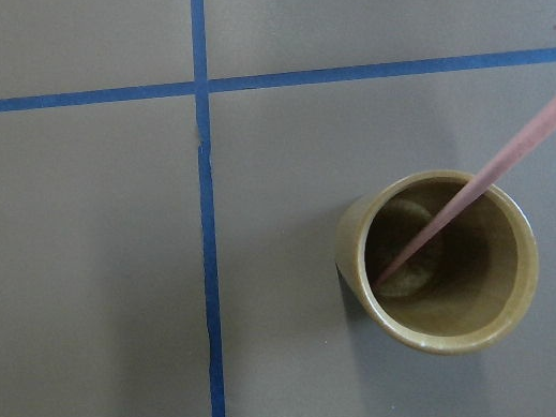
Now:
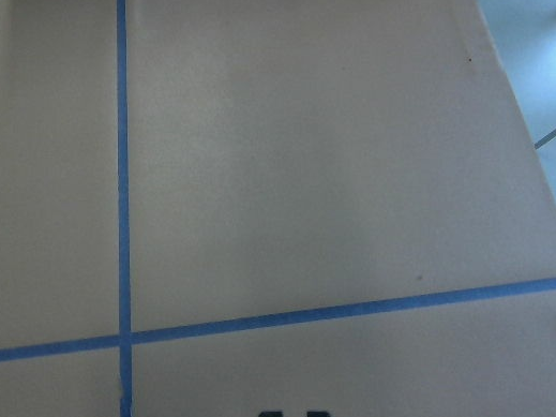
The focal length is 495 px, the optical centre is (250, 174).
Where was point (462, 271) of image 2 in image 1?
out of view
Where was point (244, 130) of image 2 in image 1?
out of view
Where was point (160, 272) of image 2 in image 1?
[238, 14]
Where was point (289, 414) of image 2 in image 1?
[385, 170]
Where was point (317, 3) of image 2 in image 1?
out of view
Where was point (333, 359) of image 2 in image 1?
[440, 115]
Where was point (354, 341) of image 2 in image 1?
[466, 97]
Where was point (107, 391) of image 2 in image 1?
[184, 139]
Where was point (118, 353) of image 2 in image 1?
[194, 100]
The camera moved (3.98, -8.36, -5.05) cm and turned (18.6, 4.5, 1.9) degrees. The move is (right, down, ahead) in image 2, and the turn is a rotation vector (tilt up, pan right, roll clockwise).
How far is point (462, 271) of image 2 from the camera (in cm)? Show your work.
In image 1: out of view, so can't triangulate
Depth ~ 44.2 cm
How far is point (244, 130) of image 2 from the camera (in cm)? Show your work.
In image 1: out of view, so can't triangulate
Depth ~ 50.4 cm
